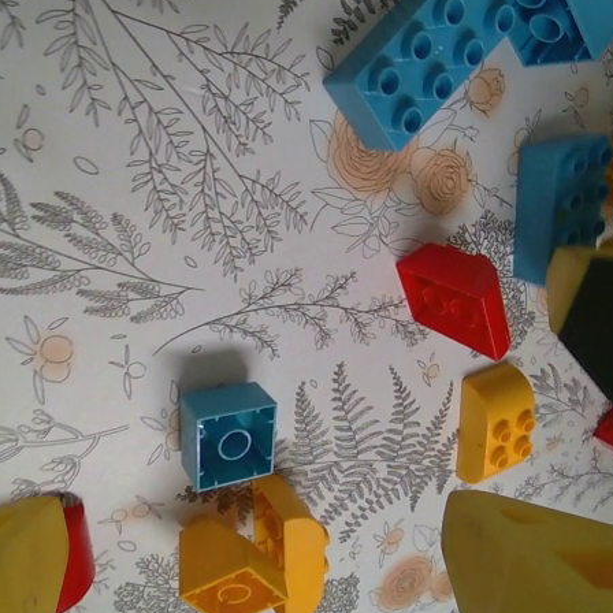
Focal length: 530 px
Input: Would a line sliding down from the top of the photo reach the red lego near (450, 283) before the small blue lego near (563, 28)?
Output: No
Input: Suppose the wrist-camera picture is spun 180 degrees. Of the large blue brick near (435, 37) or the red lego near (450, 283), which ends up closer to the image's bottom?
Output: The large blue brick
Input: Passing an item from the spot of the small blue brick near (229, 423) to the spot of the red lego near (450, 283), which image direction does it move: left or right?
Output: Right
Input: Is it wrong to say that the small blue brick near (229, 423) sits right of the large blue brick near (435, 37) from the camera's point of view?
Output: Yes
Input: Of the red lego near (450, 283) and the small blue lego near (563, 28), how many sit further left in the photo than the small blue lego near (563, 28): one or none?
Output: One
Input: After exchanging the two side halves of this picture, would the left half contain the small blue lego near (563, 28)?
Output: Yes
